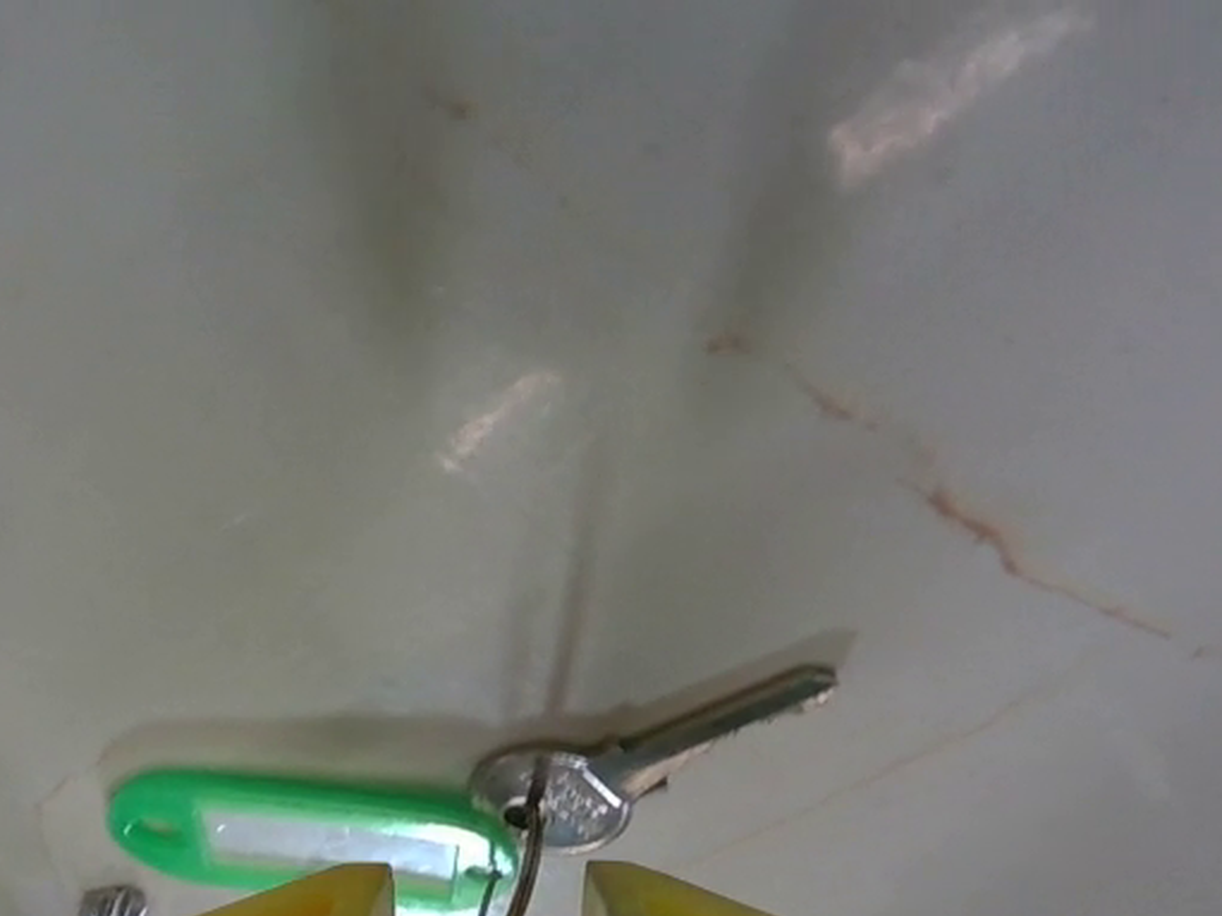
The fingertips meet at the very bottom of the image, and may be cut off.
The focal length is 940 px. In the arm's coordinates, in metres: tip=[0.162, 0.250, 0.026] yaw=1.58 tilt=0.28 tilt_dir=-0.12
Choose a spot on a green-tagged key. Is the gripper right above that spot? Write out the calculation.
Green-tagged key: at (316, 826)
Going straight down, the gripper lands at: (496, 786)
Offset right in the image ~ -0.022 m
Offset up in the image ~ -0.010 m
Image right, in the arm's axes = (cos(yaw), sin(yaw)) = (cos(1.58), sin(1.58)) = (-0.009, 1.000)
Image up, in the arm's axes = (-sin(yaw), cos(yaw)) = (-1.000, -0.009)
Move = offset right * image right + offset up * image up = -0.022 * (-0.009, 1.000) + (-0.010) * (-1.000, -0.009) = (0.010, -0.022) m
Goal = tip + move = (0.162, 0.250) + (0.010, -0.022) = (0.172, 0.228) m
Distance to move = sqrt(0.010**2 + (-0.022)**2) = 0.024 m
Lined up (within 0.02 m)? 0.024 >= 0.02, so no
